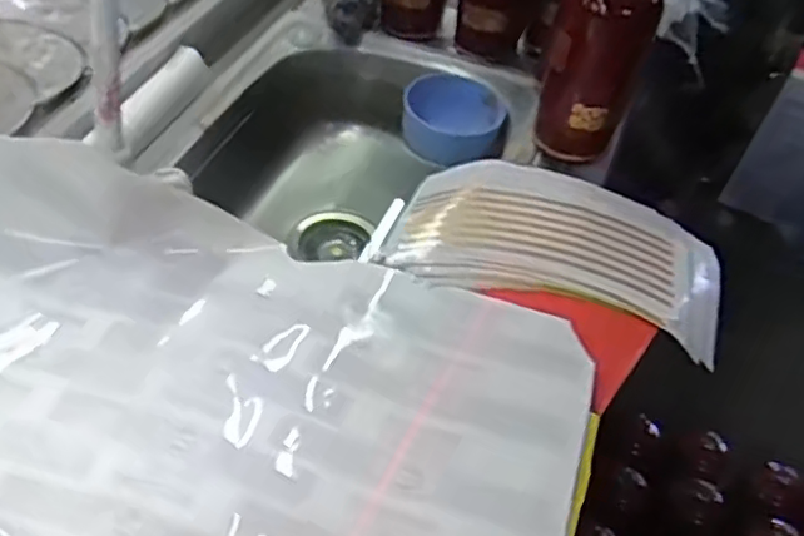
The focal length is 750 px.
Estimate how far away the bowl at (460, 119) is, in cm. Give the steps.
Opposite edges: (402, 118), (505, 118)
Actual size ≈ 11.5 cm
Size in pixels = 505 - 402 = 103 px
Distance = focal length * actual size / size in pixels = 750 * 11.5 / 103 = 83.7 cm
